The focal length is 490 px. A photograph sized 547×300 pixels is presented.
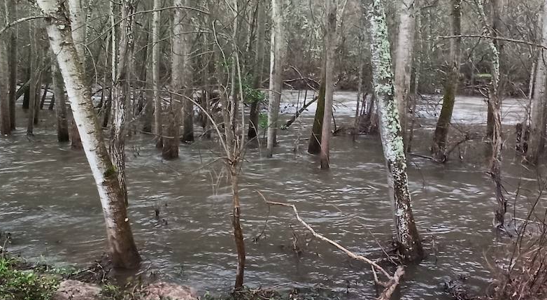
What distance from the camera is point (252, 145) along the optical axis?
1587cm

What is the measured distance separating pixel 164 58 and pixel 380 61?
46.0 feet

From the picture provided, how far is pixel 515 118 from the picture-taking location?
17.8 metres

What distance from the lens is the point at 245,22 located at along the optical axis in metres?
15.8

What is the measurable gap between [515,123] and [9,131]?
17.1 metres

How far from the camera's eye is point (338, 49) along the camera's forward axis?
17.7 meters

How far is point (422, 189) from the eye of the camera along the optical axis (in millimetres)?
10912

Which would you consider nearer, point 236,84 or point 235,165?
point 235,165

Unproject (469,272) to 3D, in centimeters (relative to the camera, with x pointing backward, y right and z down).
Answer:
(-678, 283, 176)

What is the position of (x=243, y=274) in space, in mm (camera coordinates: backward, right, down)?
(-6209, -372, 1580)

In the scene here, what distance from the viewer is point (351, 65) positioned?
22492 mm

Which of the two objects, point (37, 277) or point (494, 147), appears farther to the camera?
point (494, 147)

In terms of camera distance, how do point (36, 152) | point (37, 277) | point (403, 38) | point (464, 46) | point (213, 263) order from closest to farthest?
1. point (37, 277)
2. point (213, 263)
3. point (403, 38)
4. point (36, 152)
5. point (464, 46)

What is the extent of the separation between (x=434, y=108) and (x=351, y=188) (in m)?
10.0

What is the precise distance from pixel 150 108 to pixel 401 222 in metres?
12.3

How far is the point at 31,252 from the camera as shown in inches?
299

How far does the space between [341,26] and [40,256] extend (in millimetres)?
10188

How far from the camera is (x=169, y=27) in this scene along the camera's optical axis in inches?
582

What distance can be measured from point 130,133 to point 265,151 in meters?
3.95

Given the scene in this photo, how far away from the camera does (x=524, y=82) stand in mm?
18046

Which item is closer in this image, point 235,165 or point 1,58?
point 235,165

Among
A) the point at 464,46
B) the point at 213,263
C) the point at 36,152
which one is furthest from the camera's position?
the point at 464,46

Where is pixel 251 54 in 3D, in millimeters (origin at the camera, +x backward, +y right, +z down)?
(-17000, -720, -3277)
